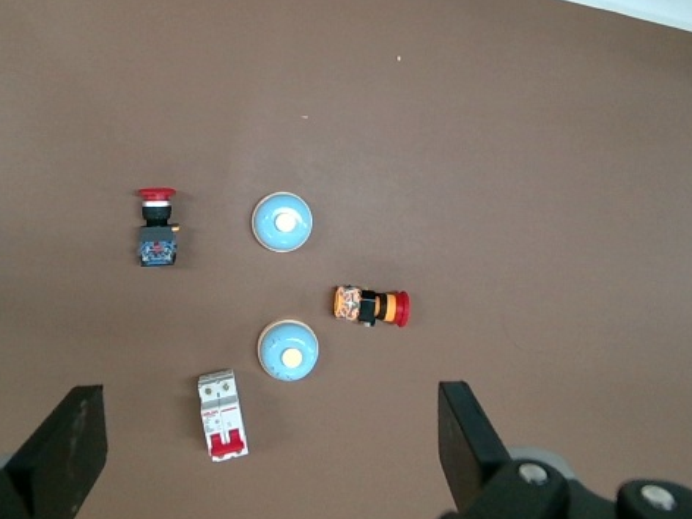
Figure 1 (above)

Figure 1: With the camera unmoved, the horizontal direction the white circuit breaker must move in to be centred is right.
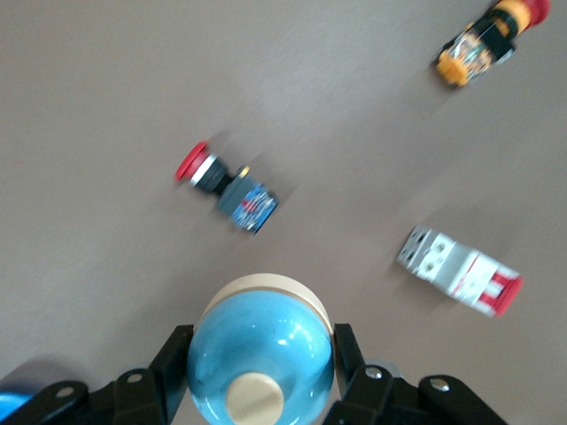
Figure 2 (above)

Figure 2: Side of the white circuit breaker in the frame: right.
